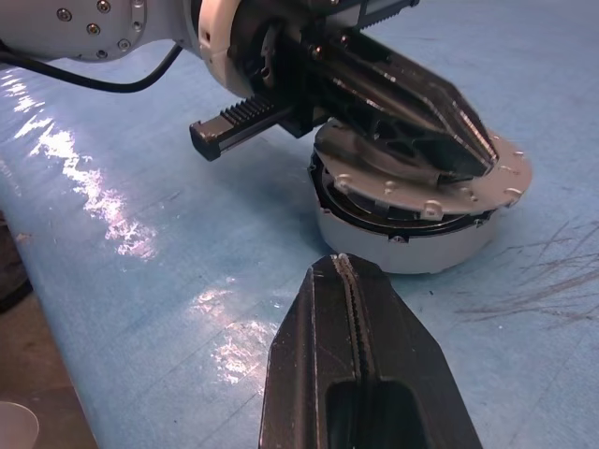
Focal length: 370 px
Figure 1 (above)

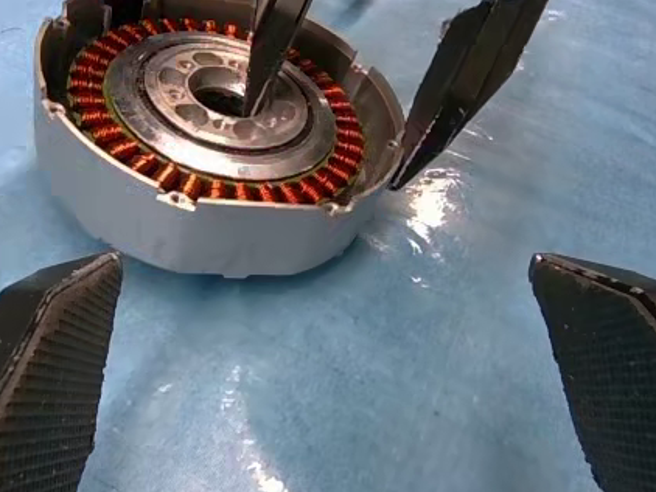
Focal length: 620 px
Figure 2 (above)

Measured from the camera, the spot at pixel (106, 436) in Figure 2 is 5 in away.
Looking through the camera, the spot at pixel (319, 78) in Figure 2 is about 7 in away.
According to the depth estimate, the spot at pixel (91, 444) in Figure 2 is 4 in from the camera.
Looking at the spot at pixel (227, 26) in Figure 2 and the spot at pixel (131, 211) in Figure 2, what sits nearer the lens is the spot at pixel (131, 211) in Figure 2.
